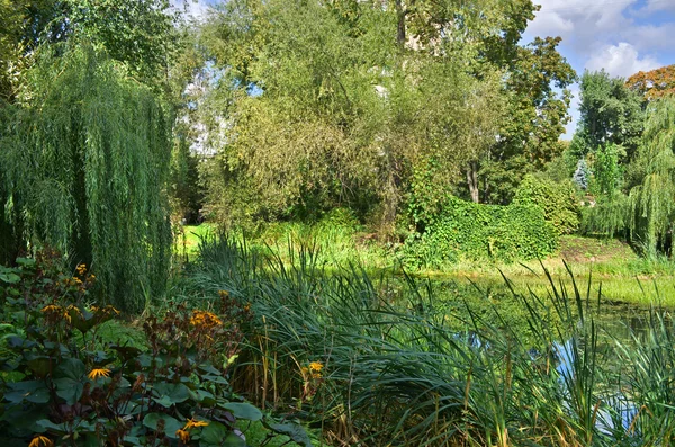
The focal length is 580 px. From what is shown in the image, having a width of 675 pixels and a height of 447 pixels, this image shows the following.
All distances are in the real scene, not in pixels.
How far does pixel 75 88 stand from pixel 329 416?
14.9ft

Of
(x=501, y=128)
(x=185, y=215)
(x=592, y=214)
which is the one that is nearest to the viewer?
(x=592, y=214)

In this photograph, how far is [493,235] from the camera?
14.3 meters

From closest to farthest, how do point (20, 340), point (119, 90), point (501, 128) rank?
point (20, 340) → point (119, 90) → point (501, 128)

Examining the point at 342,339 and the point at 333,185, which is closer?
the point at 342,339

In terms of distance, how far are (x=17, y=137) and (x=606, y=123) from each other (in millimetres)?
29576

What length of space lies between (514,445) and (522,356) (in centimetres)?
57

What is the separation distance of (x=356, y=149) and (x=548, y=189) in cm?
572

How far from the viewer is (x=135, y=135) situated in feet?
19.3

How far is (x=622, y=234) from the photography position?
54.0 feet

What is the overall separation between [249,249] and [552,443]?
12.5 ft

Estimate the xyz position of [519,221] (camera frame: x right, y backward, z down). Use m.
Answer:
(4.53, -14.55, -0.06)

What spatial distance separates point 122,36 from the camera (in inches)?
513

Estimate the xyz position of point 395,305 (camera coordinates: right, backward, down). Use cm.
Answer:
(38, -378, 53)

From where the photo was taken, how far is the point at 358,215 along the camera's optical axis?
1562cm

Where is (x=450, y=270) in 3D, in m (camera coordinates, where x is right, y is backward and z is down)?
(2.56, -13.23, 1.07)

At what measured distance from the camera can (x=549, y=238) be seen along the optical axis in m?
14.9

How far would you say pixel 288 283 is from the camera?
3.99 m

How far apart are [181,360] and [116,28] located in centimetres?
1312

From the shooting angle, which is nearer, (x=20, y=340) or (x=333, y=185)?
(x=20, y=340)

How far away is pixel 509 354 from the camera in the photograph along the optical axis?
2.21 meters

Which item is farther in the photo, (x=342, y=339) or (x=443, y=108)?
(x=443, y=108)

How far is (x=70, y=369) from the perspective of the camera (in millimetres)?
1503
